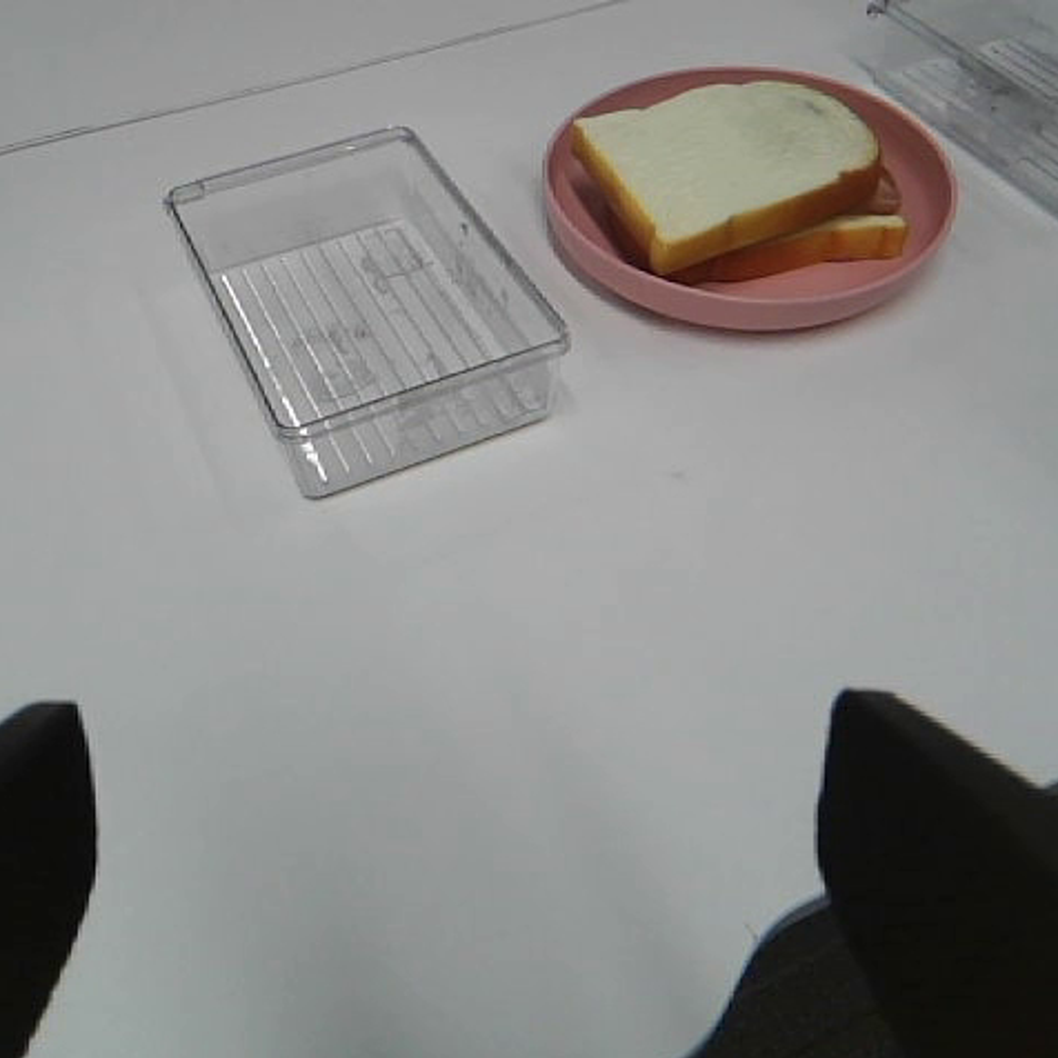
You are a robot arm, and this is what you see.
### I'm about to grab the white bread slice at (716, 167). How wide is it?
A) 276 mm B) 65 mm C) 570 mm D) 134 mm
D)

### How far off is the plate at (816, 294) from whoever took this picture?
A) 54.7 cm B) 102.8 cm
A)

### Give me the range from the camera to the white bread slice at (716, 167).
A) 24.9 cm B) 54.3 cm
B)

